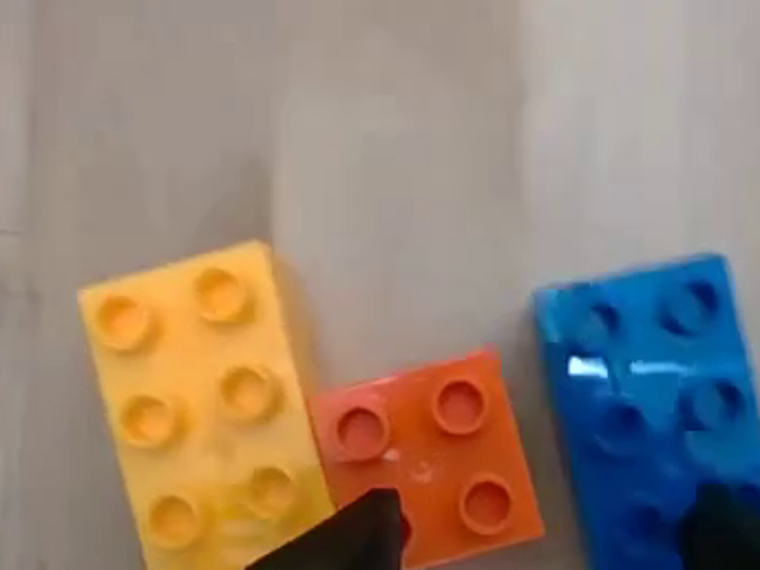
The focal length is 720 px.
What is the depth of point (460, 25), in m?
0.128
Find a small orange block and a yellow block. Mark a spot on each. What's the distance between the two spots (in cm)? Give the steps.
Small orange block: pixel (429, 458), depth ~ 10.7 cm
Yellow block: pixel (193, 416), depth ~ 10.6 cm
Gap in the image plane ~ 3.6 cm
Depth gap = 10.7 - 10.6 = 0.1 cm
Total distance = sqrt(gap in the image plane**2 + depth gap**2) = sqrt(3.6**2 + 0.1**2) = 3.6 cm
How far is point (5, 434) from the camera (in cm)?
12.6
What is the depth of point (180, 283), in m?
0.107
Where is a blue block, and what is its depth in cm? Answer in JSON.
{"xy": [663, 449], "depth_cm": 10.6}
